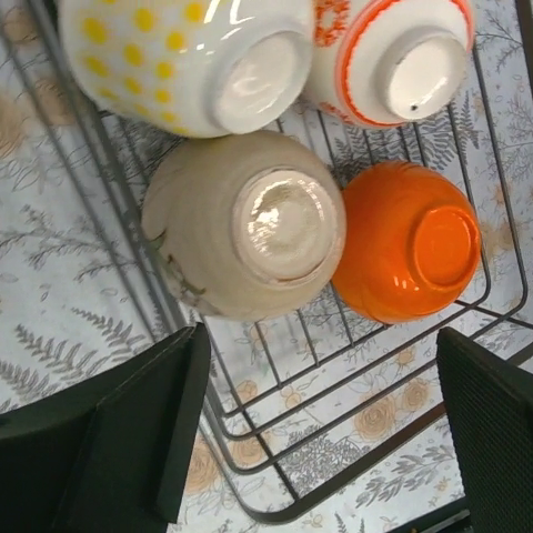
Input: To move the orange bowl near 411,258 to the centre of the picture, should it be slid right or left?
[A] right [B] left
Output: B
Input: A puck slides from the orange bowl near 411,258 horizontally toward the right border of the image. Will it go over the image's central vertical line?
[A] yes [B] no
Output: B
